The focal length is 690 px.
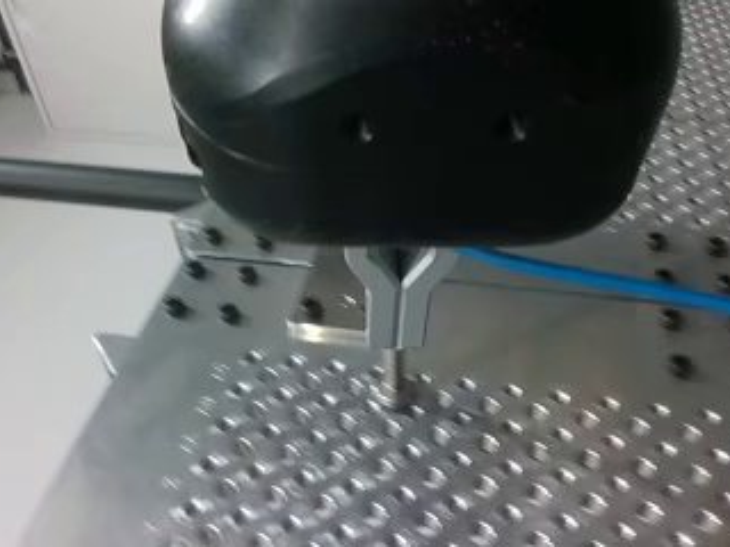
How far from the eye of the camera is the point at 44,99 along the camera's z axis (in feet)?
5.957

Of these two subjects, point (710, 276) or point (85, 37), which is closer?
point (710, 276)

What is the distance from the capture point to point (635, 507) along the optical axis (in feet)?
0.868

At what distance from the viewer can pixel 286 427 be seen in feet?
0.974

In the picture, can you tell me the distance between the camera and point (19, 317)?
55.04 inches

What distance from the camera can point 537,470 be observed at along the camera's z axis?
27.7 cm

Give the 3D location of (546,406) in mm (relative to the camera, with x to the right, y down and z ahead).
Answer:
(78, 58, 301)

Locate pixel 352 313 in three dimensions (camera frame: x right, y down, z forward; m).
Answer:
(-0.006, 0.020, 0.342)

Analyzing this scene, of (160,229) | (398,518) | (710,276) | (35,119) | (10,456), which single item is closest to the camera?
(398,518)

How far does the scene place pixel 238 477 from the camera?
27.9 centimetres

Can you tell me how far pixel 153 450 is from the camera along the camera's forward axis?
0.290m

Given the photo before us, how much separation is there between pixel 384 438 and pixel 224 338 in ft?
0.323

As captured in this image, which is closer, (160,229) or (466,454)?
(466,454)

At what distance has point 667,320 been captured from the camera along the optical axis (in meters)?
0.333

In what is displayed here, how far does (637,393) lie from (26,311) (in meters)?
1.375

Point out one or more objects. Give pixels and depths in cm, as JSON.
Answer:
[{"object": "perforated table", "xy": [539, 456], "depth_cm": 28.5}]

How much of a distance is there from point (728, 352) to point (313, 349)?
19.0 centimetres

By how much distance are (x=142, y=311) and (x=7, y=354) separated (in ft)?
0.864
